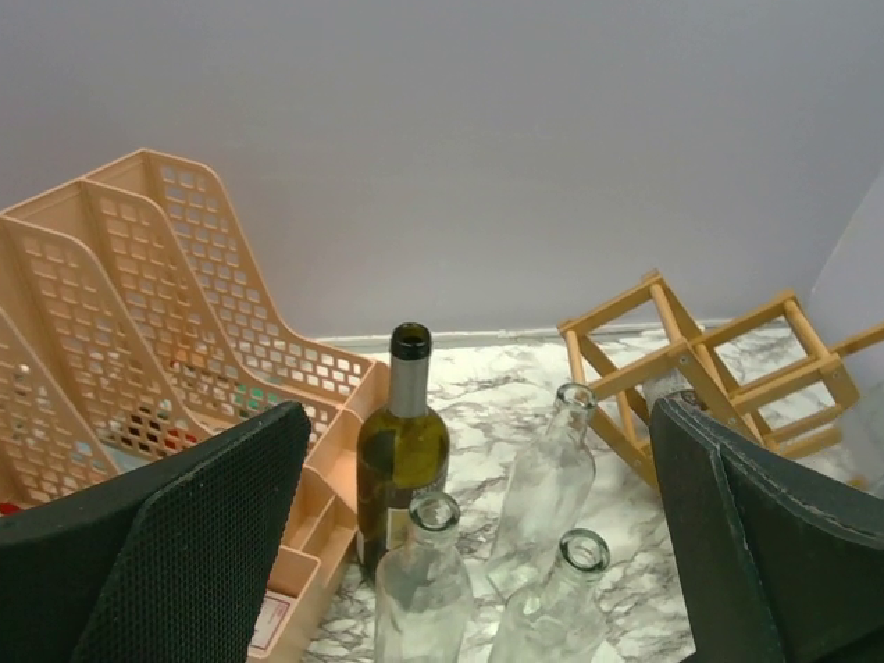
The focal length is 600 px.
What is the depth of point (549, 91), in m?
0.698
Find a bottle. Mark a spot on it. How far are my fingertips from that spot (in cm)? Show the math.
Where the fingertips would meet: pixel (477, 413), depth ≈ 14.9 cm
Bottle: pixel (400, 451), depth ≈ 44.6 cm
Ahead = object depth - fingertip depth = 44.6 - 14.9 = 29.7 cm
Right of the fingertips ≈ -7.2 cm
Down from the fingertips ≈ 6.6 cm
Straight-line distance = √(ahead² + right² + down²) = √(29.7² + (-7.2)² + 6.6²) = 31.3 cm
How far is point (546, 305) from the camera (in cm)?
91.3
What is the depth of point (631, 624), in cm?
57.8
